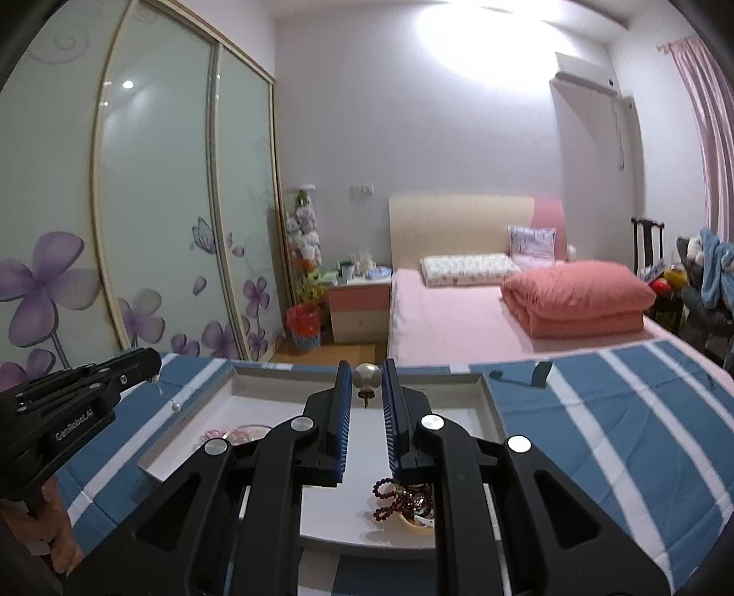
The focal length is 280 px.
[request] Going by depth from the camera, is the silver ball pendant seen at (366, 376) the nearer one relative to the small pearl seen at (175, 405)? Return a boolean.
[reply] true
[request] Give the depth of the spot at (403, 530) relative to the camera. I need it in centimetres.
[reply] 15.7 centimetres
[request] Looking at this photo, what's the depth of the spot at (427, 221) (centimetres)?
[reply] 203.5 centimetres
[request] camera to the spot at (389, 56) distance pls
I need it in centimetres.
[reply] 170.8 centimetres
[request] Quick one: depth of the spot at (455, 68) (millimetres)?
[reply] 1673 millimetres
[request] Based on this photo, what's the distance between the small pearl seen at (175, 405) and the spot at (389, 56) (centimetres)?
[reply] 260.5 centimetres
